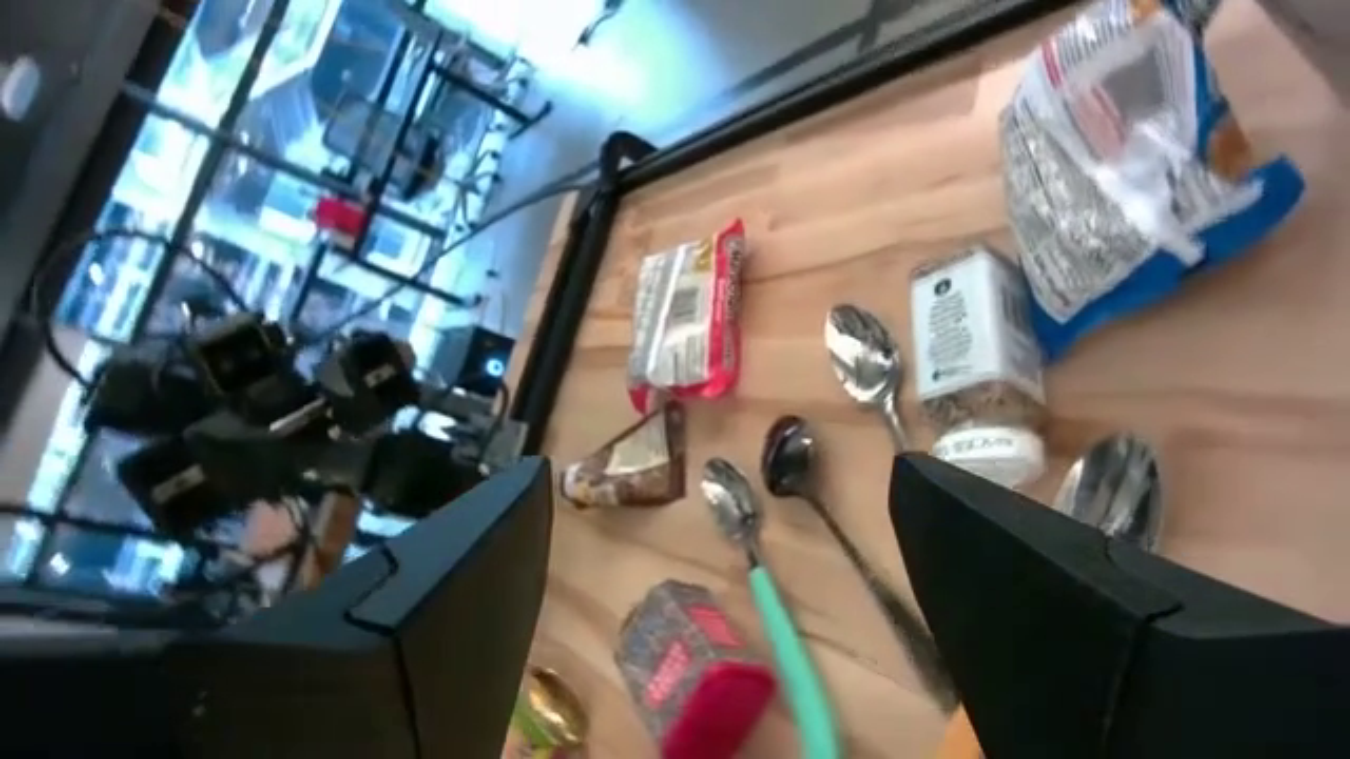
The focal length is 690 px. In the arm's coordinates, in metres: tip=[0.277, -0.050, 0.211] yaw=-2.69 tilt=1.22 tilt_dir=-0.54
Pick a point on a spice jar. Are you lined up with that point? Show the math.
Spice jar: at (977, 351)
Going straight down, the gripper lands at: (1300, 642)
Offset right in the picture ≈ -0.052 m
Offset up in the picture ≈ 0.121 m
Picture right, in the arm's axes = (cos(yaw), sin(yaw)) = (cos(-2.69), sin(-2.69)) = (-0.900, -0.436)
Picture up, in the arm's axes = (-sin(yaw), cos(yaw)) = (0.436, -0.900)
Move = offset right · picture right + offset up · picture up = -0.052 · (-0.900, -0.436) + 0.121 · (0.436, -0.900) = (0.100, -0.086) m
Target = tip + move = (0.277, -0.050) + (0.100, -0.086) = (0.377, -0.136) m
Length of the move = √(0.100² + (-0.086)²) = 0.132 m
Lined up (within 0.02 m)? 0.132 ≥ 0.02, so no
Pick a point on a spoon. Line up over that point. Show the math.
Spoon: at (789, 443)
Going straight down, the gripper lands at: (1300, 642)
Offset right in the picture ≈ -0.191 m
Offset up in the picture ≈ 0.138 m
Picture right, in the arm's axes = (cos(yaw), sin(yaw)) = (cos(-2.69), sin(-2.69)) = (-0.900, -0.436)
Picture up, in the arm's axes = (-sin(yaw), cos(yaw)) = (0.436, -0.900)
Move = offset right · picture right + offset up · picture up = -0.191 · (-0.900, -0.436) + 0.138 · (0.436, -0.900) = (0.232, -0.041) m
Target = tip + move = (0.277, -0.050) + (0.232, -0.041) = (0.509, -0.091) m
Length of the move = √(0.232² + (-0.041)²) = 0.236 m
Already lined up (within 0.02 m)? 0.236 ≥ 0.02, so no
